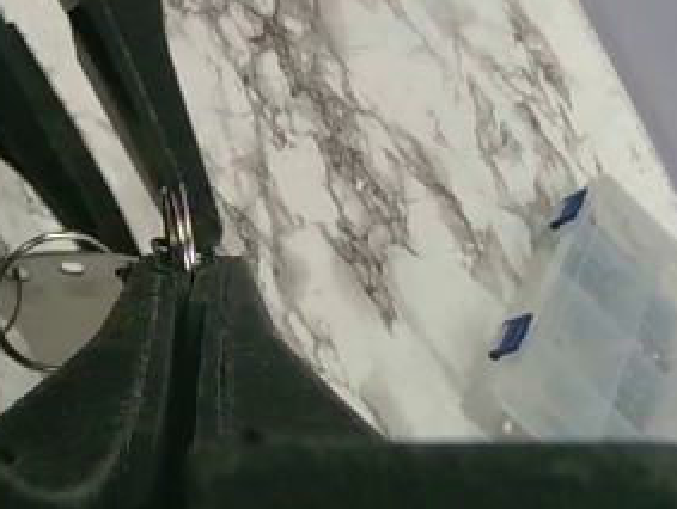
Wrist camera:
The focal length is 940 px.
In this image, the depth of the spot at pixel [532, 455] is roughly 1.3 inches.
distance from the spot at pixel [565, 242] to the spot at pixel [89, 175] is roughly 19.2 inches
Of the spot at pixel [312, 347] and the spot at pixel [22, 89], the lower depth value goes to the spot at pixel [22, 89].
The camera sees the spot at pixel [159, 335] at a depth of 4.1 inches.
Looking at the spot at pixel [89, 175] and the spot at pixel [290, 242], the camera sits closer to the spot at pixel [89, 175].
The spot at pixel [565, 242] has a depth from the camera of 23.6 inches.
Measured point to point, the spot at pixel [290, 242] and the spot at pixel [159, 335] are 16.7 inches apart.
